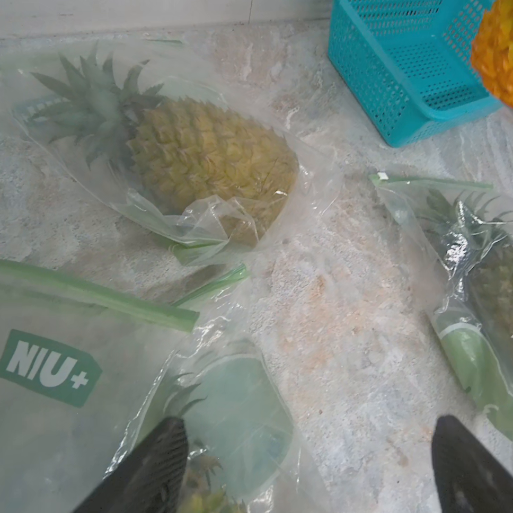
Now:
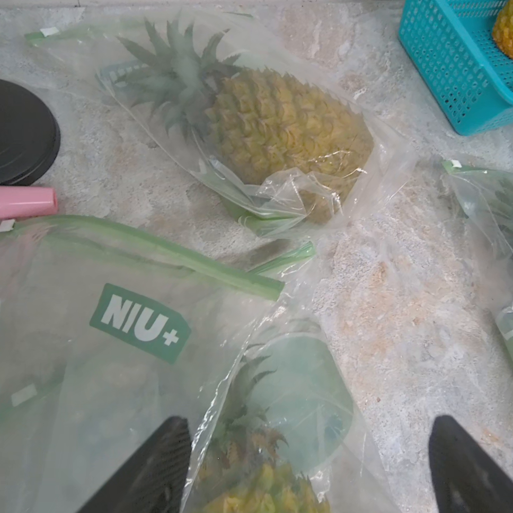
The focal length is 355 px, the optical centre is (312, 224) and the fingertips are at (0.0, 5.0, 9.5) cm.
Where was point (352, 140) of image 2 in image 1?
[272, 163]
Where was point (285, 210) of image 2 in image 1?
[208, 237]
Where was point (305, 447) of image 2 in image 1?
[242, 471]
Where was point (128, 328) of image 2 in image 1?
[33, 375]
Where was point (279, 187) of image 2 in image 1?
[200, 216]
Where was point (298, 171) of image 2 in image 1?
[218, 198]
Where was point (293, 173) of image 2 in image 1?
[213, 201]
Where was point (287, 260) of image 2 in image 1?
[220, 284]
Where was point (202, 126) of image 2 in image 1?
[126, 157]
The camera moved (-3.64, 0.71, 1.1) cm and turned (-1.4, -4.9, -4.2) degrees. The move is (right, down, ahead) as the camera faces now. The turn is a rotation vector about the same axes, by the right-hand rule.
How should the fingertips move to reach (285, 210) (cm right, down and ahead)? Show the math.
Same point in image 1: (208, 237)
Lens distortion: small
Without the rotation = (208, 237) rotated by (1.4, 4.9, 4.2) degrees = (240, 222)
Shift in x = 240 − 285 = -45 px
Pixels from centre = 240 − 312 = -72 px
Depth = (focal length × move right − pixels from centre × move ahead) / shift = (355 × (-3.64) − (-72) × 1.1) / (-45) = (-1292.2 − (-79.2)) / (-45) = -1213 / (-45) = 27.0 cm
Right of the camera = (x − centre x) × depth / focal length = (285 − 312) × 27.0 / 355 = -2.1 cm
Down from the camera = (y − centre y) × depth / focal length = (210 − 224) × 27.0 / 355 = -1.1 cm
Offset = (right, down, depth) − fingertips = (-2.1, -1.1, 27.0) − (0.0, 5.0, 9.5) = (-2.1, -6.1, 17.5) cm
If I closed now, would that point be between the fingertips? no
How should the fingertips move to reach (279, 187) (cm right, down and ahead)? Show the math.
Same point in image 1: (200, 216)
Lens distortion: small
Without the rotation = (200, 216) rotated by (1.4, 4.9, 4.2) degrees = (234, 201)
Shift in x = 234 − 279 = -45 px
Pixels from centre = 234 − 312 = -78 px
Depth = (focal length × move right − pixels from centre × move ahead) / shift = (355 × (-3.64) − (-78) × 1.1) / (-45) = (-1292.2 − (-85.8)) / (-45) = -1206.4 / (-45) = 26.8 cm
Right of the camera ≈ -2.6 cm
Down from the camera ≈ -2.6 cm
Offset = (right, down, depth) − fingertips = (-2.6, -2.6, 26.8) − (0.0, 5.0, 9.5) = (-2.6, -7.6, 17.3) cm
If I closed now, would that point be between the fingertips? no
